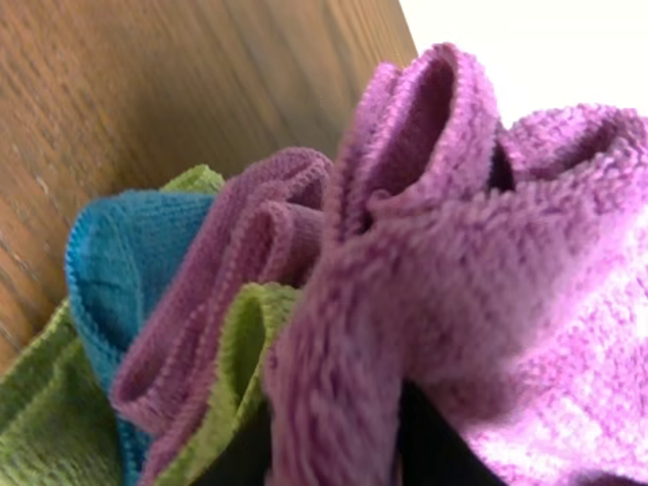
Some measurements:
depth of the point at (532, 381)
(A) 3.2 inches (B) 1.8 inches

A

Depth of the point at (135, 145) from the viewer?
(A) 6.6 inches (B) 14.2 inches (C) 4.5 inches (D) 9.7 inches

A

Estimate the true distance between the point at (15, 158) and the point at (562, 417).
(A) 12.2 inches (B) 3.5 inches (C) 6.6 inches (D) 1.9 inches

C

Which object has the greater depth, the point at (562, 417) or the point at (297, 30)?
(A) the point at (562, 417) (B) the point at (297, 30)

B

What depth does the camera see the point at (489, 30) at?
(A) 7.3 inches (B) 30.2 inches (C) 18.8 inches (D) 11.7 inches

D

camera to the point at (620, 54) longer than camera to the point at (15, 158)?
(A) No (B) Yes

B

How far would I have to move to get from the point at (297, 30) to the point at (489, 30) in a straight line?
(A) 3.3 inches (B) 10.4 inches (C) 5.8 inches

C

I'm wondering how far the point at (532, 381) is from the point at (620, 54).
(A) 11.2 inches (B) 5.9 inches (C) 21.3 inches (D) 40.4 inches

A

